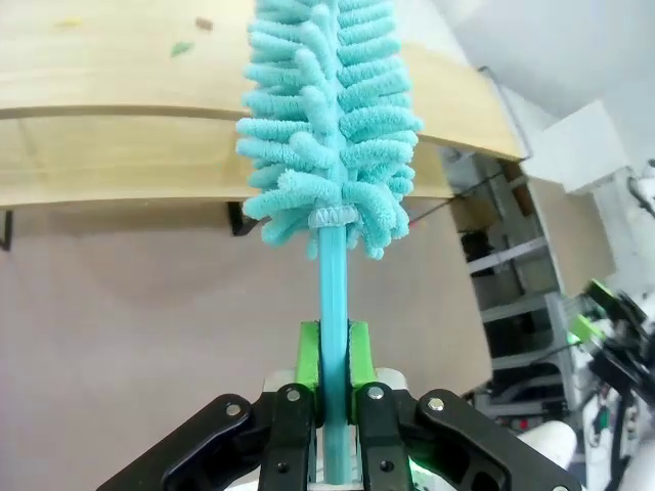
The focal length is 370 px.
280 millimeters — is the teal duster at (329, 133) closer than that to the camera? Yes
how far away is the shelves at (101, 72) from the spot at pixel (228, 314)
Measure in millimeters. Roughly 426 millimeters.
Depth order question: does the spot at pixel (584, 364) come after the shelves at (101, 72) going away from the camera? Yes
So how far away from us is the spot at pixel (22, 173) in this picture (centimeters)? Close to 33.0 centimeters.
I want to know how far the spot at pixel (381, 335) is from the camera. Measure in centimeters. Around 73.2 centimeters.
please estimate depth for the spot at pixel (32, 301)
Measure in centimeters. Maybe 42.2 centimeters.
